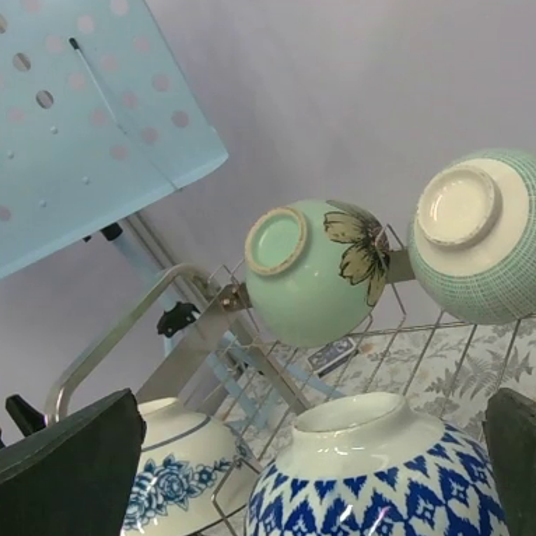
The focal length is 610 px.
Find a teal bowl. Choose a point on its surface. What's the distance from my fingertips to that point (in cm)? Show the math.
Where the fingertips would meet: at (311, 400), depth ≈ 14.9 cm
Teal bowl: at (315, 248), depth ≈ 41.6 cm
Forward = object depth − fingertip depth = 41.6 − 14.9 = 26.7 cm
Right of the fingertips ≈ 0.1 cm
Down from the fingertips ≈ -7.1 cm
Total distance = √(forward² + right² + down²) = √(26.7² + 0.1² + (-7.1)²) = 27.6 cm
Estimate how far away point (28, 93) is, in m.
0.67
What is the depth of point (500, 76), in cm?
68.8
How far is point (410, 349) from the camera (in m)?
0.98
